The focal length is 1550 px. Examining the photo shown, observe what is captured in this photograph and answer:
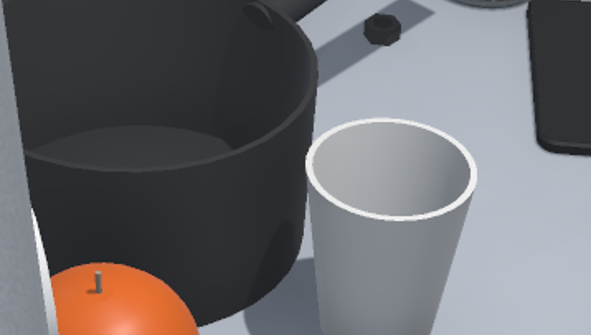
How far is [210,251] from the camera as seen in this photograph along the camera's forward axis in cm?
68.6

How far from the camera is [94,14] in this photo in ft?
2.59

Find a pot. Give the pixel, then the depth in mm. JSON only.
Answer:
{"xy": [185, 103], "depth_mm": 822}

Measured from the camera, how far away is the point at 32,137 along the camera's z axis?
31.73 inches

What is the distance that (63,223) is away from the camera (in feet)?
2.19

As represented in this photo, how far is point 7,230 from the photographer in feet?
0.78

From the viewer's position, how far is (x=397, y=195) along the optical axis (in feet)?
2.33

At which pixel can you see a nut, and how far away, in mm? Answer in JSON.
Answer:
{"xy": [382, 30], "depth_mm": 910}
